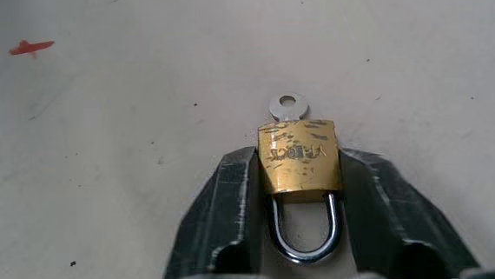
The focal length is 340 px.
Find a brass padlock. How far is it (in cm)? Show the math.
Position in the image: (298, 149)
Opposite edges: (264, 183), (339, 171)
Apparent size = √((339 - 264)² + (183 - 171)²) = 76 px
True size ≈ 2.2 cm
Distance = focal length · true size / apparent size = 340 · 2.2 / 76 = 9.8 cm
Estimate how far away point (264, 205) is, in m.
0.101
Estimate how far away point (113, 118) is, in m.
0.116
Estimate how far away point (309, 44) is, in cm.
13.2
